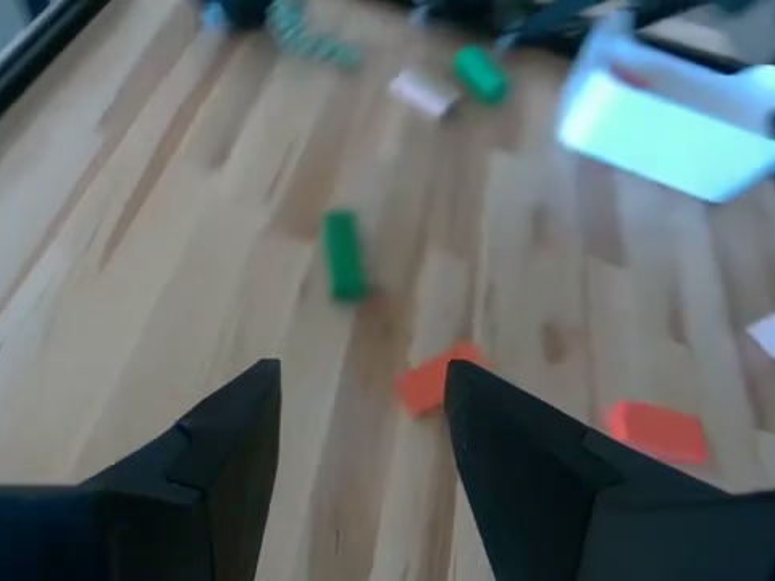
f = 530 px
**Question:** Given that the red block located at (653,428) won't move, must the green block located at (341,218) go left or right to reach it?
**Answer:** Right.

**Question:** Should the gripper go up or down in the frame to retreat from the red block located at (653,428)?
**Answer:** Up.

**Question:** The green block located at (341,218) remains still. In the picture, must the red block located at (653,428) travel down or up to get to it?
**Answer:** Up.

